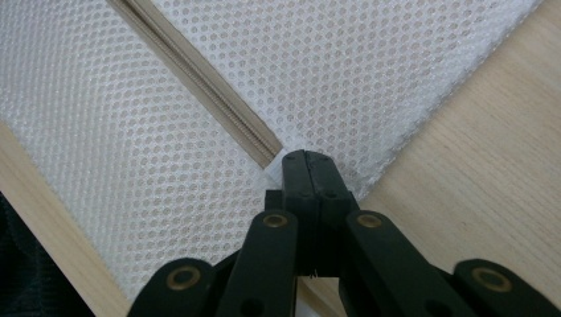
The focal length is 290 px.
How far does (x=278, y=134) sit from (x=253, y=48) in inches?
1.51

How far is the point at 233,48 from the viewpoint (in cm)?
12.2

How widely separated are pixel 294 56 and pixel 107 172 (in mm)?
94

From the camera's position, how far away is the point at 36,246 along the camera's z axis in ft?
0.482

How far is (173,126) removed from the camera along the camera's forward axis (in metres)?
0.122

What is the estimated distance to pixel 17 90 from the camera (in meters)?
0.136

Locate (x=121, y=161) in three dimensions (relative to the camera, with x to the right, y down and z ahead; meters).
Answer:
(-0.069, 0.002, 0.124)

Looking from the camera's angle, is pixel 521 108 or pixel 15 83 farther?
pixel 15 83

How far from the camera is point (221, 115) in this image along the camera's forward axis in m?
0.119

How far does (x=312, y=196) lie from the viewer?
74 millimetres

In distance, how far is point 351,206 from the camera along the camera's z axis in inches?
2.88

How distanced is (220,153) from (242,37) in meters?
0.050

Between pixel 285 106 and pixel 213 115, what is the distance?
0.030 meters

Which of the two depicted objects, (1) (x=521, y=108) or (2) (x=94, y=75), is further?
(2) (x=94, y=75)

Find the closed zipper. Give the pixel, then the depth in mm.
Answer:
(199,79), 122 mm

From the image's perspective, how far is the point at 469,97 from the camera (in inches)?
4.20

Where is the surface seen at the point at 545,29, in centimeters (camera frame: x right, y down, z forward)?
(9.7, -4.7, 10.5)
